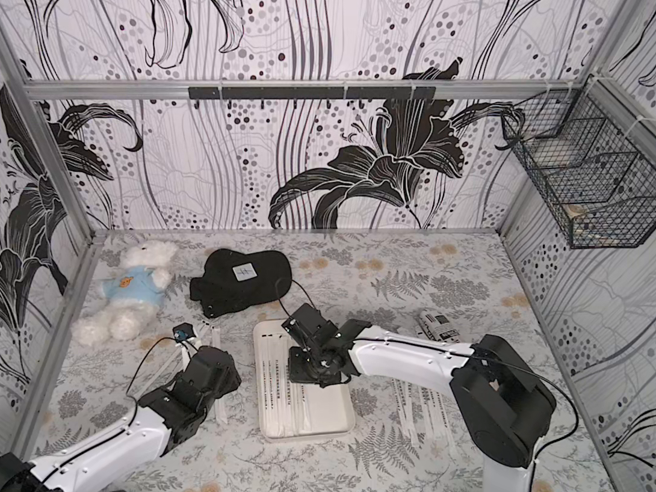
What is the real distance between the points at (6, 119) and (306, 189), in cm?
70.3
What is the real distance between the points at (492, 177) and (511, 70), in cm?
28.9
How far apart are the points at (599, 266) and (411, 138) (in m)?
0.491
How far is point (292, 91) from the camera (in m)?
0.926
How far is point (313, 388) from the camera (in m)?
0.933
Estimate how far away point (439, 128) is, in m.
1.048
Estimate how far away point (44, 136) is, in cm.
100.9
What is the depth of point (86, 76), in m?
0.934
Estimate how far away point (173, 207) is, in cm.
121.5
